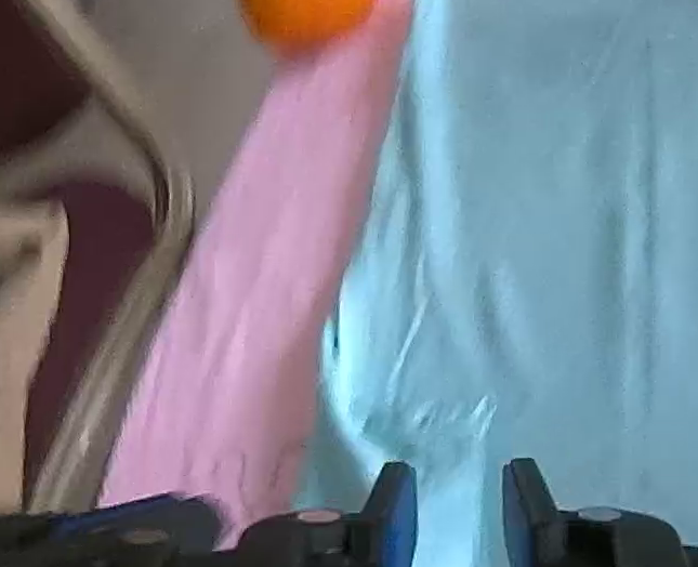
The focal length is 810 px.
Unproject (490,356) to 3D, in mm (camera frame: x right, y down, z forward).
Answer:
(51, 26, 288)

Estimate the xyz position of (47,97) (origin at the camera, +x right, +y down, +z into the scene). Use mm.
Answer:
(-233, -140, 576)

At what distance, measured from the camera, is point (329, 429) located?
0.31 meters

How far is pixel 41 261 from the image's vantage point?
486 mm

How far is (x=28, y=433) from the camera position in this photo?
1.469ft

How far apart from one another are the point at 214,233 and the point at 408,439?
0.777ft

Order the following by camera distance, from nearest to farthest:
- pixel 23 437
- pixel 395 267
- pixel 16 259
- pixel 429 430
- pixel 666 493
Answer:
pixel 666 493, pixel 429 430, pixel 395 267, pixel 23 437, pixel 16 259

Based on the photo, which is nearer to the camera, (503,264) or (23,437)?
(503,264)

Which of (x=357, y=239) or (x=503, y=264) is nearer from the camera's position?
(x=503, y=264)

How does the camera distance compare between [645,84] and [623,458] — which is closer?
[623,458]

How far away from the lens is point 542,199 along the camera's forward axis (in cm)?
31.2

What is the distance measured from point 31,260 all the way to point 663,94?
0.39 meters

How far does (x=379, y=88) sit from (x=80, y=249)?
0.22 metres

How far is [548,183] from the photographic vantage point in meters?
0.32

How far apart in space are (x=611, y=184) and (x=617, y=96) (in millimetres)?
47

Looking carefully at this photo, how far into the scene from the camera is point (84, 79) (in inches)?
20.88

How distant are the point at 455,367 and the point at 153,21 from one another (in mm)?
2509

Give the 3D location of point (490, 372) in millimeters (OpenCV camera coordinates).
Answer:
(50, 32, 284)

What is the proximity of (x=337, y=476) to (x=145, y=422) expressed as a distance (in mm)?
170

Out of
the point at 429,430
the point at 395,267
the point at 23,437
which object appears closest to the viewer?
the point at 429,430

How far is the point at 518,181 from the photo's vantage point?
0.33 m

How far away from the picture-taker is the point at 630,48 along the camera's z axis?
1.066 ft

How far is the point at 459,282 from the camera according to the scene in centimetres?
31.9
